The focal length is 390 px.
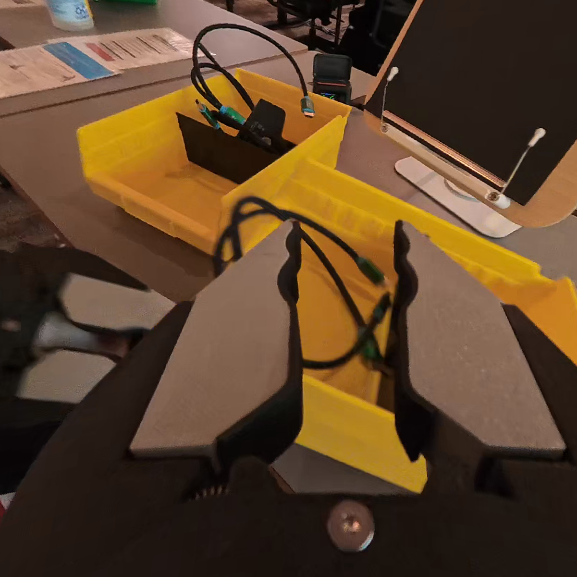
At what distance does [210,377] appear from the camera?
0.079 meters

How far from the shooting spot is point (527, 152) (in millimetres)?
410

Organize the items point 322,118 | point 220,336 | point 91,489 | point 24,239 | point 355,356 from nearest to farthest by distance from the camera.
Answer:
point 91,489
point 220,336
point 355,356
point 322,118
point 24,239

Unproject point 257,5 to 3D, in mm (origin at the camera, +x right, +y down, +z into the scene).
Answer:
(-303, -2992, 3965)

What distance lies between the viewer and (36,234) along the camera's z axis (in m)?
1.618

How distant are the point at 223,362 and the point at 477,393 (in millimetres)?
49

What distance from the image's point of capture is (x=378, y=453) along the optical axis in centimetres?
24.6

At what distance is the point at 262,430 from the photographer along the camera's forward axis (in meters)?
0.072

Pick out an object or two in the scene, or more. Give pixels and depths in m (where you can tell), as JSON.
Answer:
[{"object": "white stand", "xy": [490, 216]}, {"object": "switch", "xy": [267, 118], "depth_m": 0.521}]

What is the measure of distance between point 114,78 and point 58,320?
0.752m

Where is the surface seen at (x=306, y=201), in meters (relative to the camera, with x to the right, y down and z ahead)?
(0.021, -0.092, 0.399)

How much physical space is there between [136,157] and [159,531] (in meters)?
0.556

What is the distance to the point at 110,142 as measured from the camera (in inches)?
19.79

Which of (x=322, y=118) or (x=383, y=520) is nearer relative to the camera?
(x=383, y=520)

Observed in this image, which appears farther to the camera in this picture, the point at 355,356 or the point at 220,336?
the point at 355,356

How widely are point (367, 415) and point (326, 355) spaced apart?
0.151 m

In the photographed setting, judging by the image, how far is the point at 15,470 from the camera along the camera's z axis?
0.420 meters

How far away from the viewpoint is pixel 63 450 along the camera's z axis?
0.071m
